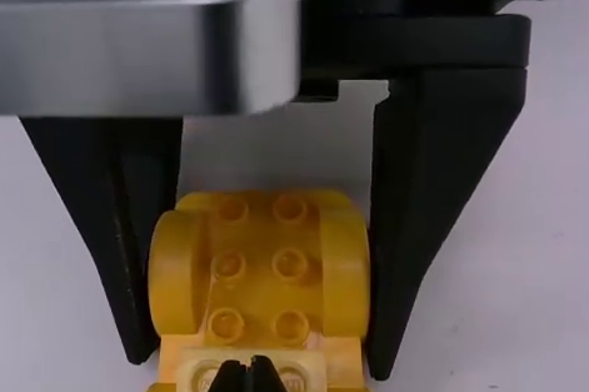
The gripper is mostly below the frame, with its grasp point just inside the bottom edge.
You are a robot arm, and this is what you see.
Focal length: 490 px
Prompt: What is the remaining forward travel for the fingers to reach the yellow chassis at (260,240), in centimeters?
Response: ~3.6 cm

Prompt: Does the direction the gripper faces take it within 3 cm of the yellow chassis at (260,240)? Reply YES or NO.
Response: YES

